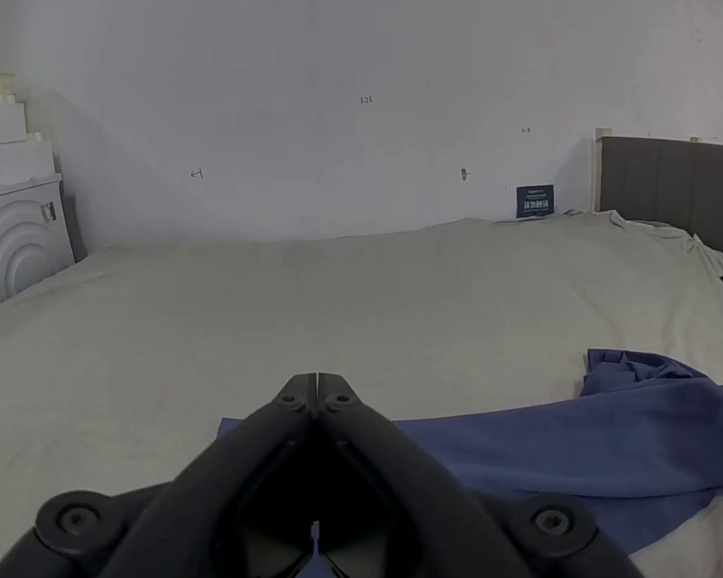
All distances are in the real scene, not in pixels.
The straight-line distance between pixel column 408, row 281 and pixel column 165, row 90 is 109.1 cm.
The straight-line distance between pixel column 187, row 203 and pixel column 587, row 396 is 129.9 cm.
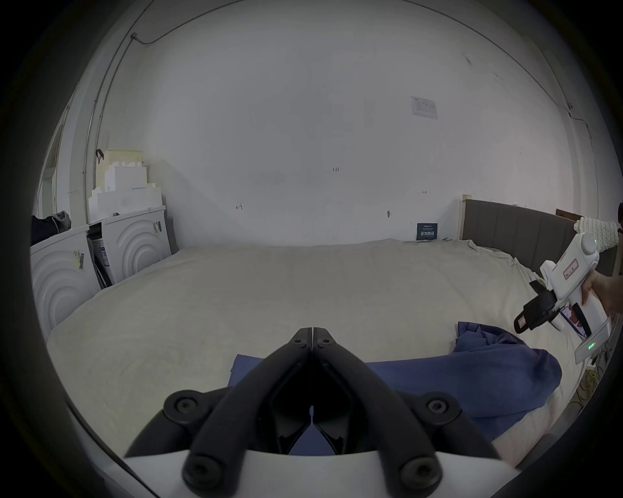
The straight-line distance between pixel column 305, row 171 and pixel column 224, row 280 is 79.1 cm.
The straight-line distance between pixel column 418, row 311 and pixel column 271, row 270 is 55.4 cm.
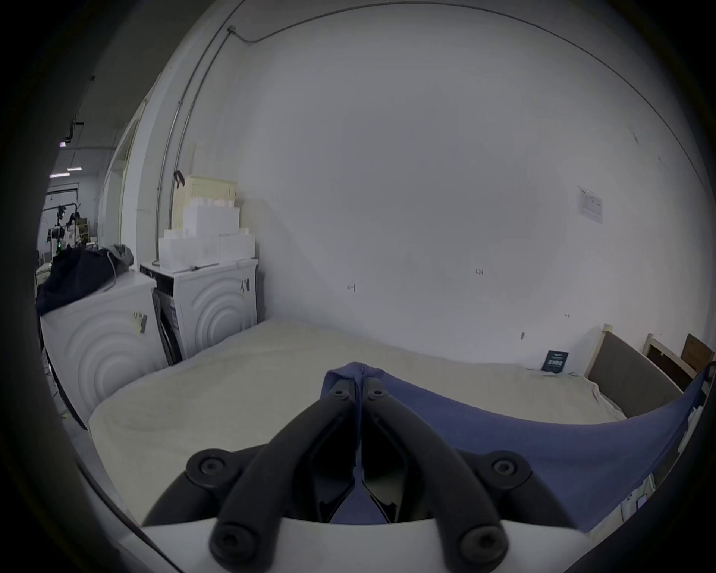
The straight-line distance between pixel column 532, row 371 and pixel column 460, row 164 is 113.4 cm.
The straight-line distance between pixel column 398, row 119 and pixel column 324, row 408 is 122.4 cm.
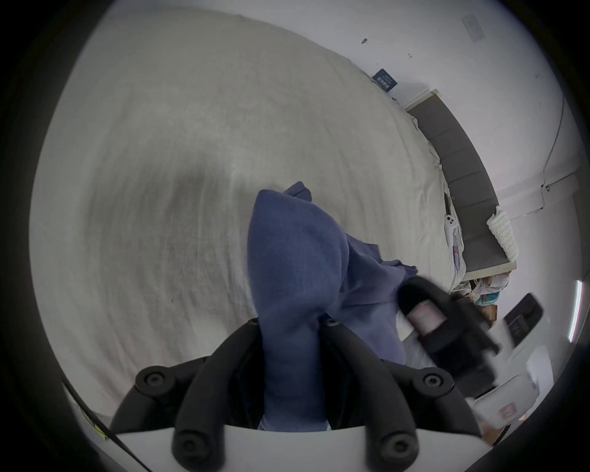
The straight-line distance between pixel column 209, row 223 and pixel column 286, row 117 is 15.9 cm.
The straight-line distance between pixel column 146, row 259 and pixel column 227, row 120 is 14.1 cm.
